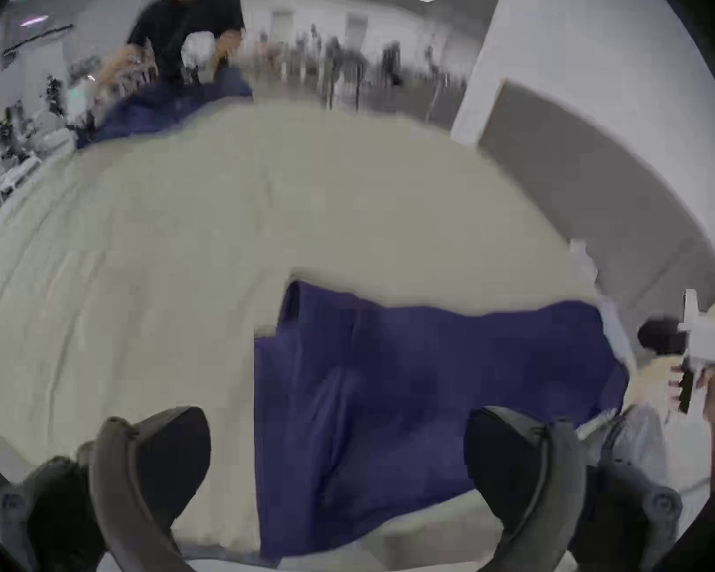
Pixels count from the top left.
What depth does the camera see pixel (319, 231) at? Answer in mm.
~398 millimetres
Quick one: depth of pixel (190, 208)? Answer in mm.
~355 millimetres
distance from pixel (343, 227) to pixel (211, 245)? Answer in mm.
~215 millimetres
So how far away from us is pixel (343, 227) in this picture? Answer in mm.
~419 millimetres
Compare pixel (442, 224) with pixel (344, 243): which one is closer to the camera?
pixel (344, 243)
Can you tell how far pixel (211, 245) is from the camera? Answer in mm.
~323 millimetres
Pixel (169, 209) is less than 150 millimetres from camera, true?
no
